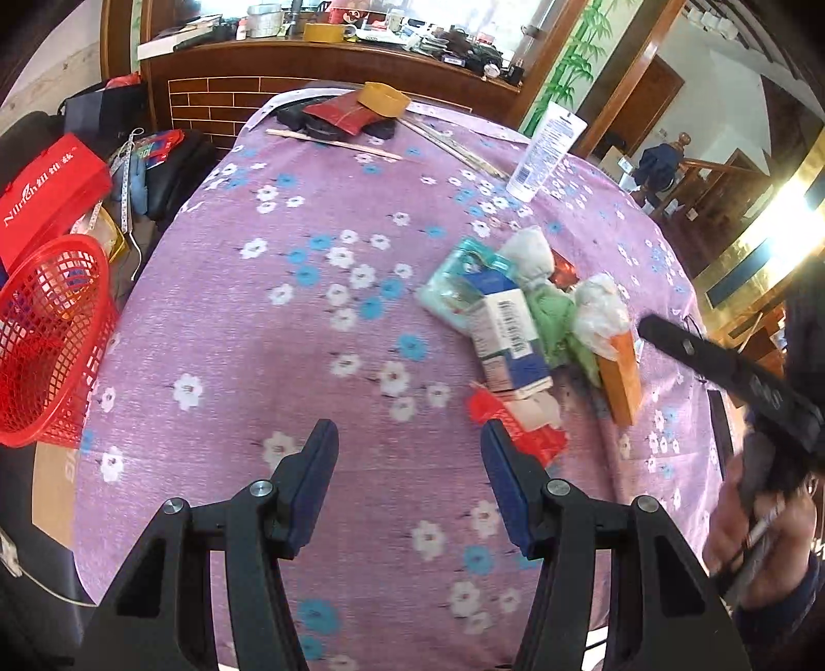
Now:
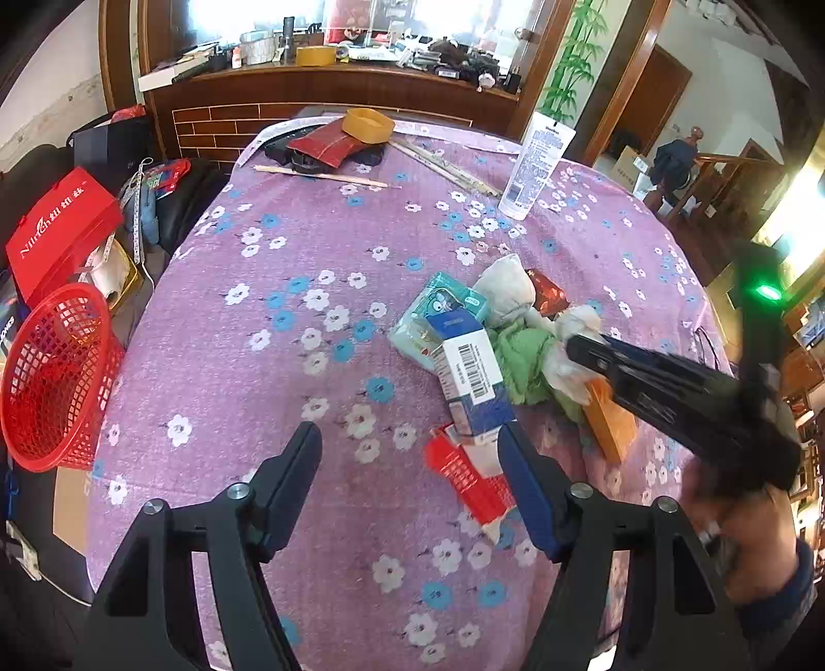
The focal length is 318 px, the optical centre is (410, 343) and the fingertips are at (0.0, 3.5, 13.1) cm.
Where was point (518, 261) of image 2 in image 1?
[540, 233]
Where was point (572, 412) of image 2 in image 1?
[593, 375]
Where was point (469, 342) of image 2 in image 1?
[507, 299]
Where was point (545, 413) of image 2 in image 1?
[564, 377]
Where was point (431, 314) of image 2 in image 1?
[464, 273]
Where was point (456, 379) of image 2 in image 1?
[497, 333]
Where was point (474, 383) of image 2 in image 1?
[513, 338]
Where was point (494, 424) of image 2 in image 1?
[533, 378]
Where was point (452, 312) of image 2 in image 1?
[483, 273]
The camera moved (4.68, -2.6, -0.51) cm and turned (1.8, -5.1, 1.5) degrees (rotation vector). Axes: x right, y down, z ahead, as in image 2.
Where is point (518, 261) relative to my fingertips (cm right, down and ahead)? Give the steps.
In image 1: (540, 233)
Lens distortion: too large to triangulate
Depth by eye ≈ 26.0 cm
Right of the camera ≈ 9.4 cm
Down from the camera ≈ -7.2 cm
From the fingertips = (right, down, depth) - fingertips = (9.4, -7.2, 26.0) - (0.0, 3.5, 13.1) = (9.4, -10.7, 12.9) cm
Would closing now pinch that exact spot? no
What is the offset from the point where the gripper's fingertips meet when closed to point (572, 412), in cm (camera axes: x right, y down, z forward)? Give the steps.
In image 1: (593, 375)
Lens distortion: too large to triangulate
Depth by eye ≈ 23.5 cm
Right of the camera ≈ 13.4 cm
Down from the camera ≈ 5.7 cm
From the fingertips = (right, down, depth) - fingertips = (13.4, 5.7, 23.5) - (0.0, 3.5, 13.1) = (13.4, 2.2, 10.4) cm
Would closing now pinch that exact spot? no
